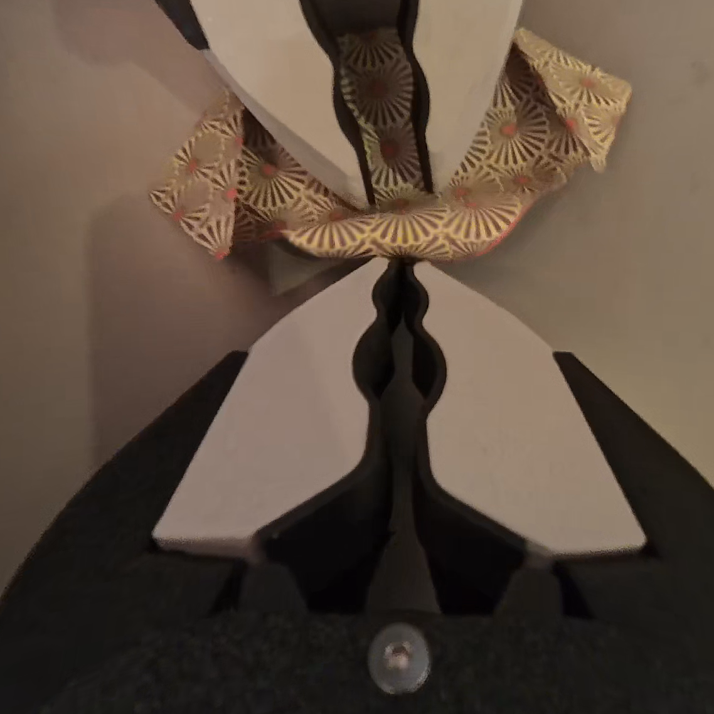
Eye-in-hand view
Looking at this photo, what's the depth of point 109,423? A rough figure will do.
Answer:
6 in
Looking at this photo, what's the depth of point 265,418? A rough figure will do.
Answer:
3 in
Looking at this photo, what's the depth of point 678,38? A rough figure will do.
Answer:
5 in
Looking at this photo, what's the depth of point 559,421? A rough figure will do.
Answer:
3 in
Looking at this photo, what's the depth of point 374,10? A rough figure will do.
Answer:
6 in
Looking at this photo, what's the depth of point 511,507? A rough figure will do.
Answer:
3 in
